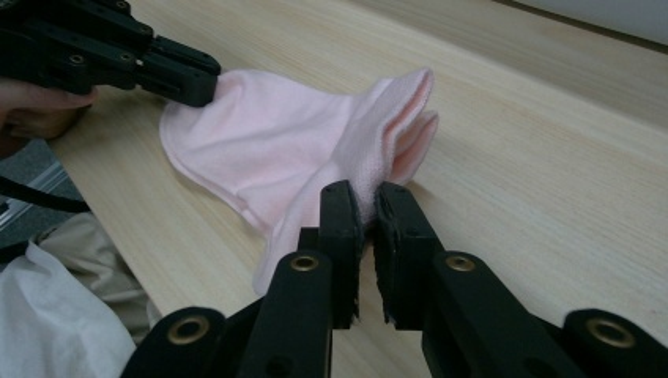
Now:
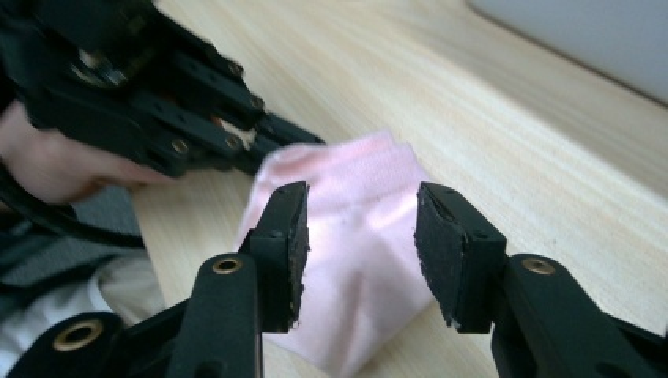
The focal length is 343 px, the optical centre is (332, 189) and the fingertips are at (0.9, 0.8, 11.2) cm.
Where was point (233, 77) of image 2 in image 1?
[120, 10]
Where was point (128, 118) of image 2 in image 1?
[22, 34]
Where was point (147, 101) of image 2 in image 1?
[40, 25]
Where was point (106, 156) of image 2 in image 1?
[13, 84]
